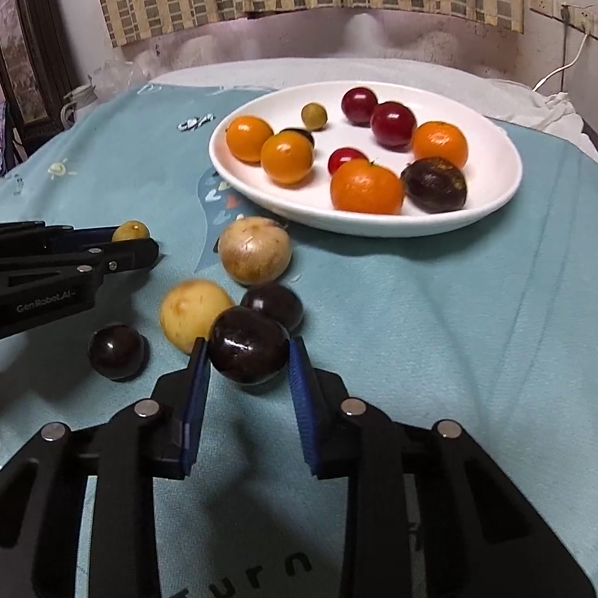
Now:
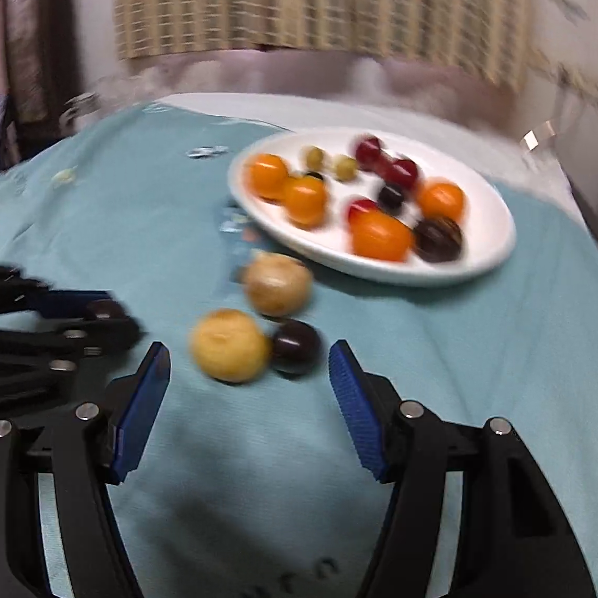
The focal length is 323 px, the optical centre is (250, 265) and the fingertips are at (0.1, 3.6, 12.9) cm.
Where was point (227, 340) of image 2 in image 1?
[186, 311]
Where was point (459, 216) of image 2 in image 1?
[457, 156]
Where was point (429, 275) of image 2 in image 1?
[425, 225]
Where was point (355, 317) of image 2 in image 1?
[342, 277]
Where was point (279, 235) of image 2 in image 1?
[256, 198]
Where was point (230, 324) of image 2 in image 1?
[190, 295]
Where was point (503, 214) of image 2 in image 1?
[509, 153]
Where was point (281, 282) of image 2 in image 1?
[255, 247]
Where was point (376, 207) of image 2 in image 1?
[362, 156]
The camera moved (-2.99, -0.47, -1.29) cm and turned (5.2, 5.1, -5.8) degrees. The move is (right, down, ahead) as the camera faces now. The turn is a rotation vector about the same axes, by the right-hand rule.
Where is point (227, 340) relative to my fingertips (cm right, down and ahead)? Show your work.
Same point in image 1: (186, 311)
Lens distortion: small
Corrected for the turn = (186, 311) rotated by (-5.2, -5.1, 5.8) degrees = (148, 334)
Shift in x = 148 - 227 = -79 px
Pixels from centre = 148 - 250 = -102 px
Depth = (focal length * move right - pixels from centre * move ahead) / shift = (323 * (-2.99) - (-102) * (-1.29)) / (-79) = (-965.77 - 131.58) / (-79) = -1097.35 / (-79) = 13.9 cm
Right of the camera = (x - centre x) * depth / focal length = (227 - 250) * 13.9 / 323 = -1.0 cm
Down from the camera = (y - centre y) * depth / focal length = (340 - 265) * 13.9 / 323 = 3.2 cm
Offset = (right, down, depth) - fingertips = (-1.0, 3.2, 13.9) - (0.1, 3.6, 12.9) = (-1.1, -0.4, 1.0) cm
Between the fingers? maybe
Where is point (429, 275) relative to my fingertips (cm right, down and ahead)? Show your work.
Same point in image 1: (425, 225)
Lens distortion: too large to triangulate
Depth ≈ 16.6 cm
Right of the camera ≈ 10.3 cm
Down from the camera ≈ 0.6 cm
Offset = (right, down, depth) - fingertips = (10.3, 0.6, 16.6) - (0.1, 3.6, 12.9) = (10.2, -3.0, 3.7) cm
Between the fingers? no
